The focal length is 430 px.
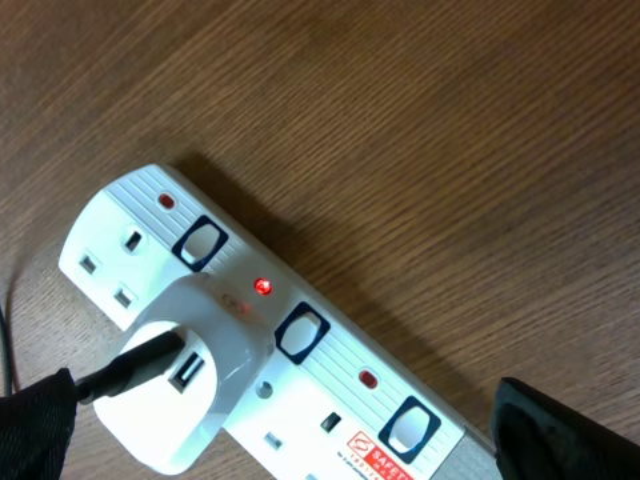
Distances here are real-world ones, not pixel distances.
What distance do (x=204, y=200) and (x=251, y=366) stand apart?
0.074m

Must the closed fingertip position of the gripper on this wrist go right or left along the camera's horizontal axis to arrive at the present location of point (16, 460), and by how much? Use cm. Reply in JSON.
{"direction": "left", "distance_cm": 4.6}

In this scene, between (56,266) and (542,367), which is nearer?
(542,367)

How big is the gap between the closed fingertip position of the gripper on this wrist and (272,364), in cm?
7.5

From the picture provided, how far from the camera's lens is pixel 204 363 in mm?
135

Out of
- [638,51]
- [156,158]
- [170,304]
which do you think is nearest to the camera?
[170,304]

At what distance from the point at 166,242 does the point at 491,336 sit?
136mm

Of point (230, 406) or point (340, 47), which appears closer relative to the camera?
point (230, 406)

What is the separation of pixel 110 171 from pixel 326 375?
0.139 m

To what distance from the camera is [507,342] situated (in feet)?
0.580

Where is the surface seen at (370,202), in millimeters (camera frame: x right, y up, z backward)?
(20, 16, -181)

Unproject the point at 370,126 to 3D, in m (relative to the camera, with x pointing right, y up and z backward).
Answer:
(0.020, 0.047, -0.179)

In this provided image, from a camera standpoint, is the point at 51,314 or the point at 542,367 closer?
the point at 542,367

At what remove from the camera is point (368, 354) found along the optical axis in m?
0.167

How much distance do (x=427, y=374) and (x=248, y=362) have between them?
0.081 m

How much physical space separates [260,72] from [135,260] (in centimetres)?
9.7

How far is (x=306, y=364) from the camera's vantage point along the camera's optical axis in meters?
0.166

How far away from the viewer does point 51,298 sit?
214mm

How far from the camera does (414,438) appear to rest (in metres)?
0.163

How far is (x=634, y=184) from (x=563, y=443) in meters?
0.127

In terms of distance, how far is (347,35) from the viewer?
17.8cm

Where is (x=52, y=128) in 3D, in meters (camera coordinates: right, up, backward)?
(-0.135, 0.056, -0.206)

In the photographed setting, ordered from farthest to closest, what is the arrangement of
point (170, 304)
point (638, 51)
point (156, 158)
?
point (156, 158)
point (638, 51)
point (170, 304)

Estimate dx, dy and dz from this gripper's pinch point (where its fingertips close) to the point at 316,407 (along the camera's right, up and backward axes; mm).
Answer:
(7, -29, -71)

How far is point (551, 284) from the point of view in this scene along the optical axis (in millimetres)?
172

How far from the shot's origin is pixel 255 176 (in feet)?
0.622

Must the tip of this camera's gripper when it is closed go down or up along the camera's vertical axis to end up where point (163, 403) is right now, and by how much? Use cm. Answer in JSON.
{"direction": "down", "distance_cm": 2.0}
